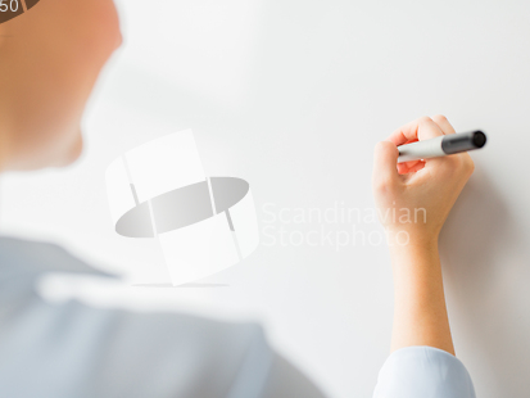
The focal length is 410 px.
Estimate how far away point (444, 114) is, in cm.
55.0
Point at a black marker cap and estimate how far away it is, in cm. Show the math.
Position in the image: (463, 141)
Endpoints: (443, 147), (485, 136)
Span in the image = sqrt((485 - 443)**2 + (147 - 136)**2) = 43 px
Physical span ~ 4.4 cm
Distance = focal length * physical span / span in the image = 410 * 4.4 / 43 = 42.0 cm
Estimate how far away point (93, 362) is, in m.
0.586
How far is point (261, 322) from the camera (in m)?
0.580
